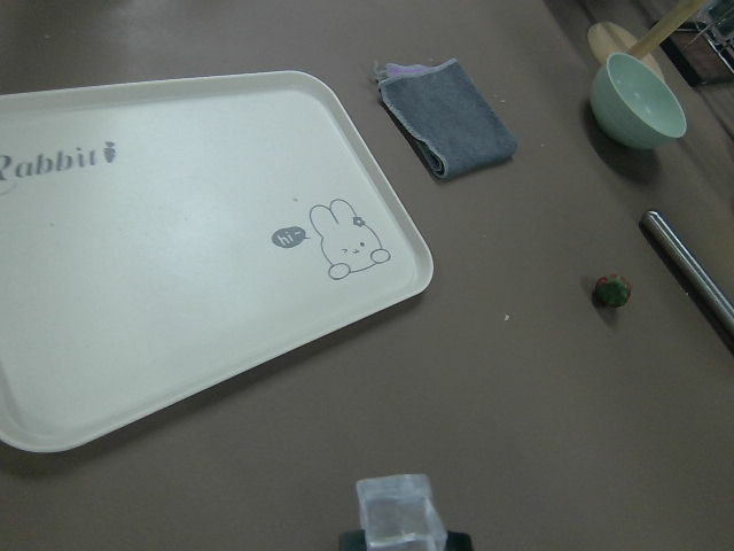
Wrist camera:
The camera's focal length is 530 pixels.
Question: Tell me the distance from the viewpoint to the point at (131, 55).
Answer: Around 15.7 inches.

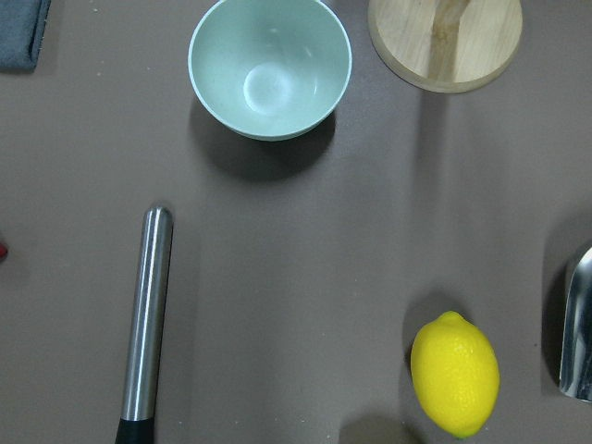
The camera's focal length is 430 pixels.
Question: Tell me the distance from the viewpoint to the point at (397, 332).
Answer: Around 14.7 inches.

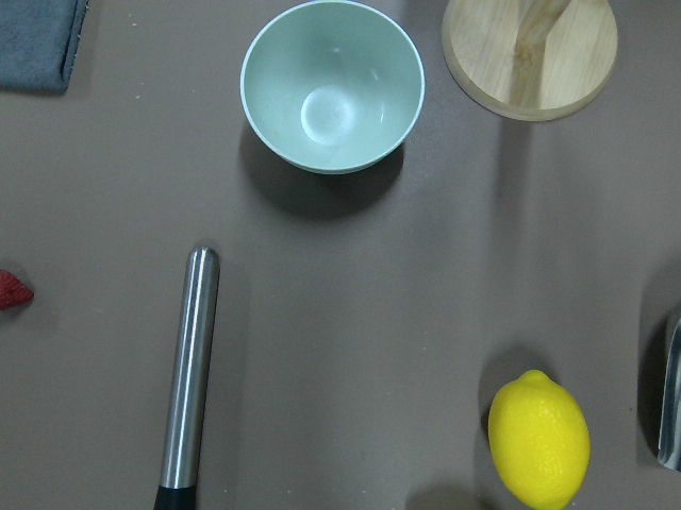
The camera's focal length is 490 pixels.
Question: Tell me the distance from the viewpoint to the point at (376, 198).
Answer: Around 15.8 inches.

